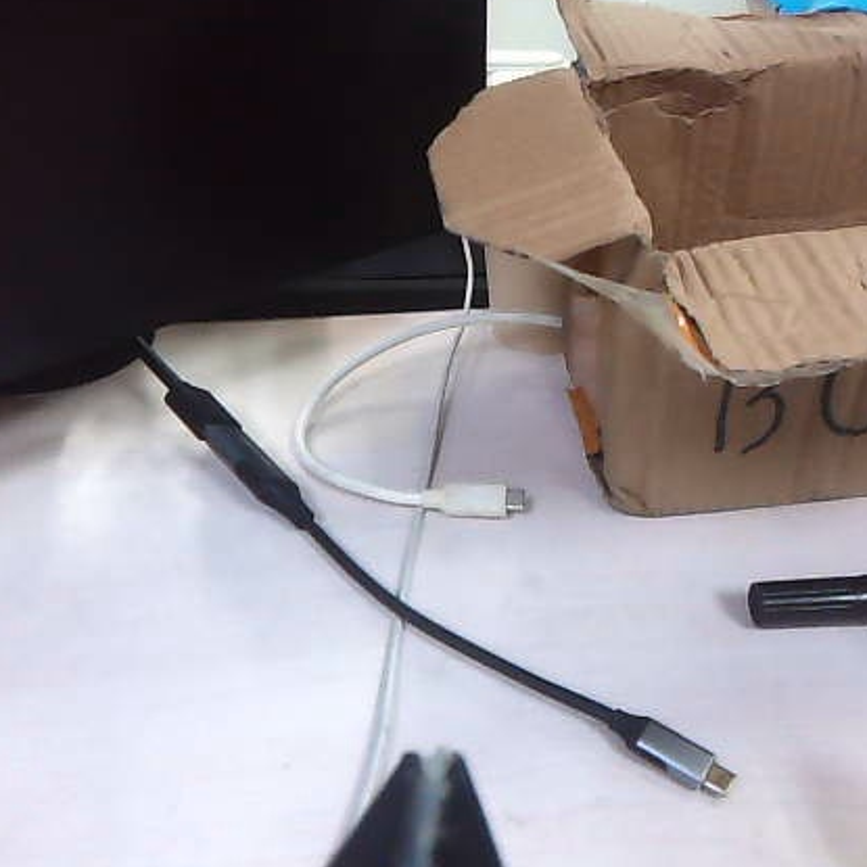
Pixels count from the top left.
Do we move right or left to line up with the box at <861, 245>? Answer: right
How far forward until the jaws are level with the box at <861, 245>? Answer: 19.5 centimetres
